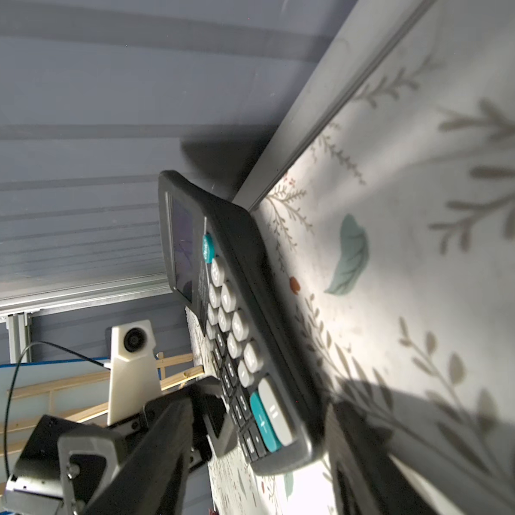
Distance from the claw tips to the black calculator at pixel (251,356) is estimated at 2cm.
